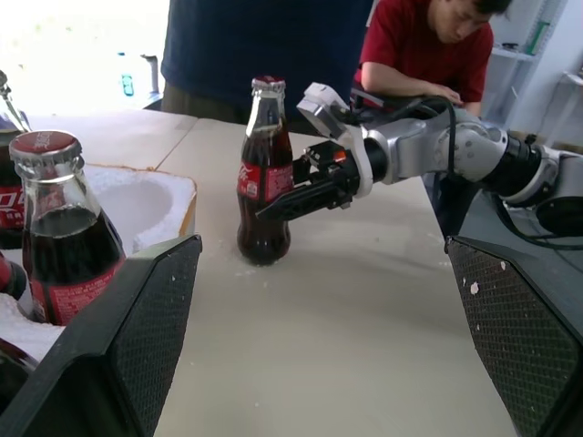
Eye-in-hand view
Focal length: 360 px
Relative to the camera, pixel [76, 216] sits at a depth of 0.19 m.
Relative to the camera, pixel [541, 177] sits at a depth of 0.35 m.
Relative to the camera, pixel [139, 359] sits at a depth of 0.06 m.
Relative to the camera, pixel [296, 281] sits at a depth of 0.37 m.
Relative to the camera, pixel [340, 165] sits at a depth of 0.33 m.
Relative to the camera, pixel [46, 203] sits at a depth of 0.18 m.
